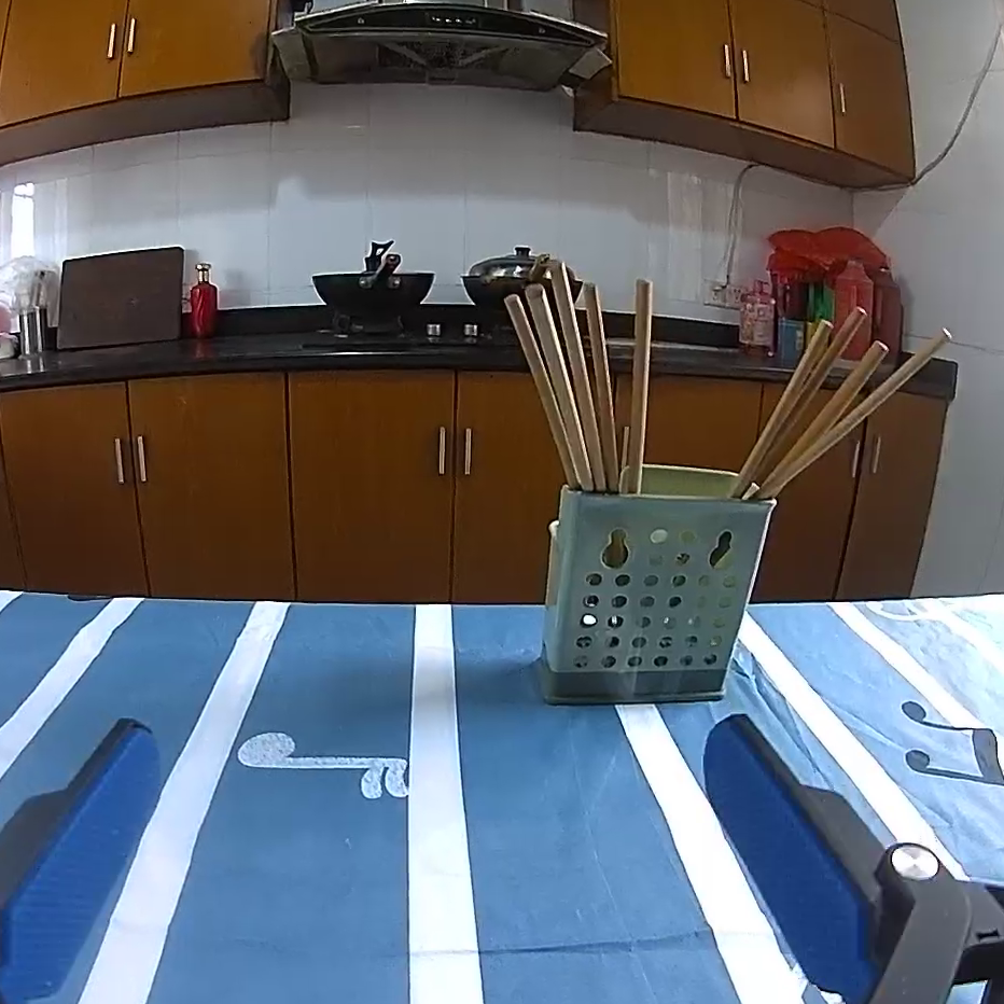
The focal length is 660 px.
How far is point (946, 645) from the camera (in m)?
0.476
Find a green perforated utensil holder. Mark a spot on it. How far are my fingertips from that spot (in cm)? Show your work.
Where the fingertips would meet: at (433, 716), depth ≈ 13.1 cm
Green perforated utensil holder: at (650, 576), depth ≈ 38.7 cm
Forward = object depth − fingertip depth = 38.7 − 13.1 = 25.6 cm
Right of the fingertips ≈ 13.1 cm
Down from the fingertips ≈ -1.5 cm
Straight-line distance = √(forward² + right² + down²) = √(25.6² + 13.1² + (-1.5)²) = 28.8 cm
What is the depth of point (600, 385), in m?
0.324
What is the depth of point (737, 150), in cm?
172.0
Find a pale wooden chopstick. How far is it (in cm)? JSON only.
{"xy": [835, 435], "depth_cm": 32.6}
